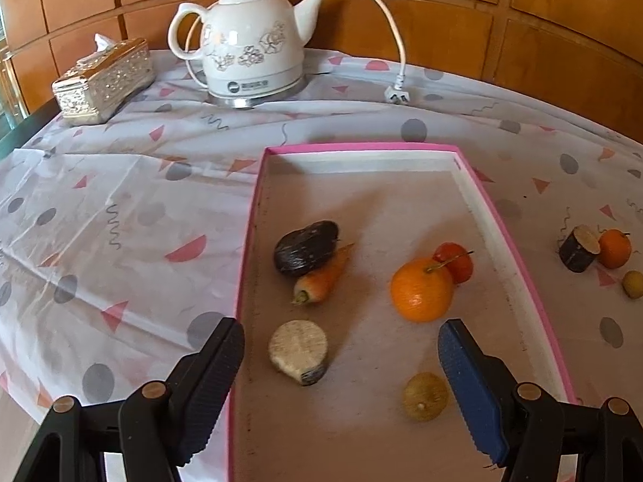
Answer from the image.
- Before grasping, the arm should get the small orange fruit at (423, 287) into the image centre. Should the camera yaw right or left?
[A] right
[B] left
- A
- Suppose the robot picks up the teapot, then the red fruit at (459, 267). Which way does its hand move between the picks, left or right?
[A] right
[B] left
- A
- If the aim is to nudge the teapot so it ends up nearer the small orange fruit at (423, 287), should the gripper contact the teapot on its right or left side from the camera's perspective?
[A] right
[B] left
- B
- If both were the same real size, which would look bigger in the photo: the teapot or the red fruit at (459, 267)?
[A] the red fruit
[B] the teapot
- A
